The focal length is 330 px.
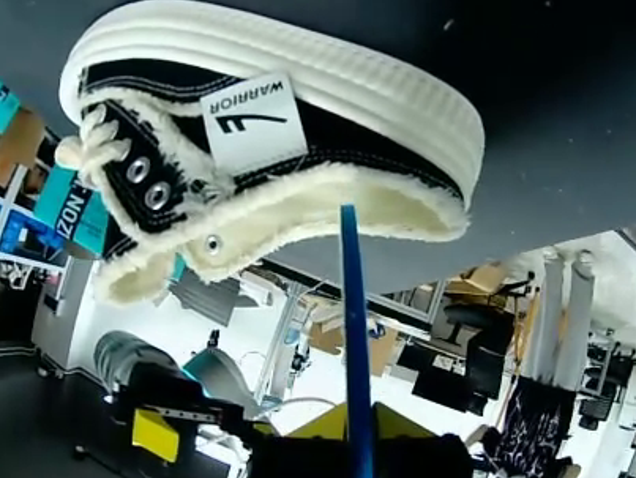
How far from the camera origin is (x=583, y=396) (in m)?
2.289

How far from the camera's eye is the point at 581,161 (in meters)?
0.113

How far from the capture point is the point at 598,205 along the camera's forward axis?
12.9cm

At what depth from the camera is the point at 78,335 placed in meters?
3.210

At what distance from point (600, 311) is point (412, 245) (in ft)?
9.678

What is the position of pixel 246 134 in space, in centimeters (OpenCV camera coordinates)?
(-2.6, -3.8, 11.5)

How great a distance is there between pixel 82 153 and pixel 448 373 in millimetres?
3342

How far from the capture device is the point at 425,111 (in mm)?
116

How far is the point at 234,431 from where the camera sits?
0.265 m

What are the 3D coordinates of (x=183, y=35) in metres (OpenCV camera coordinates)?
(-0.061, -0.090, 0.117)

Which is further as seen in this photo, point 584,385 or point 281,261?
point 584,385

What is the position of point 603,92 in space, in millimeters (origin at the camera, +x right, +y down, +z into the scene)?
(97, -57, 76)

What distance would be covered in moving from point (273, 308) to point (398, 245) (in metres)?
2.931

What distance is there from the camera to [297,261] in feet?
2.370

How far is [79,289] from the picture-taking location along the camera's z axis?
3226 millimetres

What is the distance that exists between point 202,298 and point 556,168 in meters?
3.356

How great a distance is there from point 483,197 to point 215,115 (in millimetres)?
158

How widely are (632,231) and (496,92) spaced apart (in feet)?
3.043

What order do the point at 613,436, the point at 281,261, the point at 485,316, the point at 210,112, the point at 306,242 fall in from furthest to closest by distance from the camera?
the point at 613,436
the point at 485,316
the point at 281,261
the point at 306,242
the point at 210,112

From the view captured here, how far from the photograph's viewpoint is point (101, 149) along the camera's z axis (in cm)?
12.6

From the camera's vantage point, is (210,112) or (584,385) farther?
(584,385)

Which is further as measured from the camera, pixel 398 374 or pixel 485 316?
pixel 398 374

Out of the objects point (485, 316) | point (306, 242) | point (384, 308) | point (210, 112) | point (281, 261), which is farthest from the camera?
point (485, 316)
